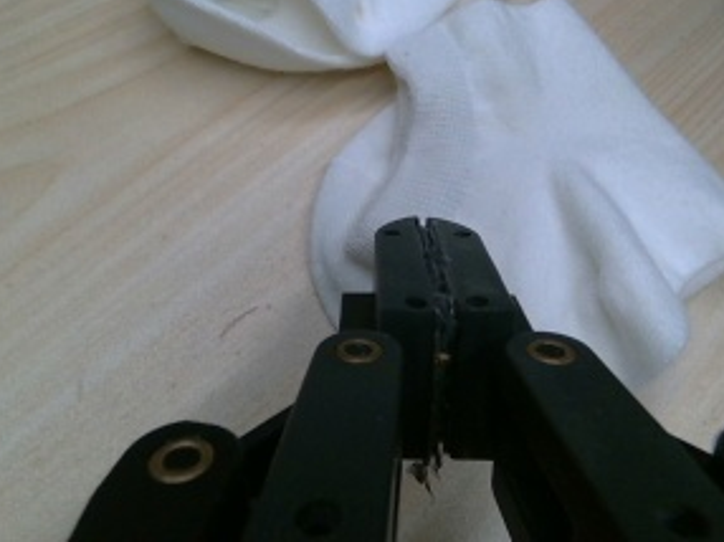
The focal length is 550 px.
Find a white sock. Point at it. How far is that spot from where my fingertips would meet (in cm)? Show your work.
Where the fingertips would meet: at (421, 274), depth ≈ 11.4 cm
White sock: at (522, 145), depth ≈ 13.0 cm
Ahead = object depth − fingertip depth = 13.0 − 11.4 = 1.6 cm
Right of the fingertips ≈ 2.5 cm
Down from the fingertips ≈ -2.9 cm
Straight-line distance = √(ahead² + right² + down²) = √(1.6² + 2.5² + (-2.9)²) = 4.1 cm
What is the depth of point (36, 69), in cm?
14.2
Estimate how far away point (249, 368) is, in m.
0.111
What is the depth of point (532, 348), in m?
0.067
